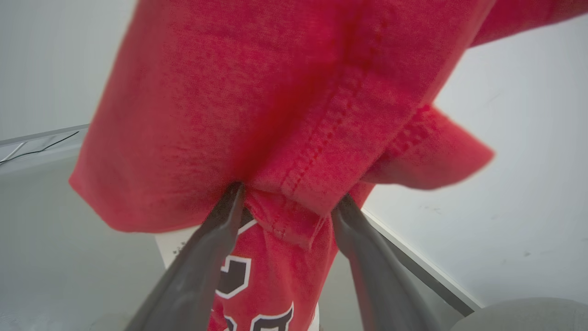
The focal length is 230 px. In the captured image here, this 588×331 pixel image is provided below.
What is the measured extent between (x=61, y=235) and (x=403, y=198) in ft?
2.757

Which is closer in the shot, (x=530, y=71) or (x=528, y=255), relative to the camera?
(x=530, y=71)

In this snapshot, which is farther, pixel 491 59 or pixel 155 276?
pixel 155 276

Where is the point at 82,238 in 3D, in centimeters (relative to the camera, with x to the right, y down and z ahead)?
(-51.5, 13.8, 51.4)

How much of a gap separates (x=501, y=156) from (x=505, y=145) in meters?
0.023

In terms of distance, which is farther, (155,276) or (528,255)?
(155,276)

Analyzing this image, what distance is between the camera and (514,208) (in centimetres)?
41.2

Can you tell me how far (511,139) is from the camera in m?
0.387

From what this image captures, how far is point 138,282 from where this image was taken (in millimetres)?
487

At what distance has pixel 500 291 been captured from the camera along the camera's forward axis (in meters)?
0.474

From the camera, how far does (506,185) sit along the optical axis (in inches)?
16.26

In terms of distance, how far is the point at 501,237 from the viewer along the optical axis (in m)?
0.444

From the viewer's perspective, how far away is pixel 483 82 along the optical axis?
392 mm

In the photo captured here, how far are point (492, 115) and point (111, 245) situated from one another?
875mm

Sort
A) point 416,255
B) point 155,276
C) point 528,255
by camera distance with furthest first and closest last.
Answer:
point 416,255
point 155,276
point 528,255

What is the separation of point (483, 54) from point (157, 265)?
0.804 metres

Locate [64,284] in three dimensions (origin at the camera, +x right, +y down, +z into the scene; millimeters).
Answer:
(-492, 219, 441)

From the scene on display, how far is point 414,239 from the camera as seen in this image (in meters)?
0.597

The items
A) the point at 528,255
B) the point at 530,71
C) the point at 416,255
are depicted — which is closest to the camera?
the point at 530,71

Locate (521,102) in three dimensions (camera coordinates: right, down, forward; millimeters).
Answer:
(386, -136, 362)

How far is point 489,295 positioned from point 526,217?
0.218 meters

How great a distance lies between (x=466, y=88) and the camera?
0.414 meters

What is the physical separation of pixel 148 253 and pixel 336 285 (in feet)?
1.594
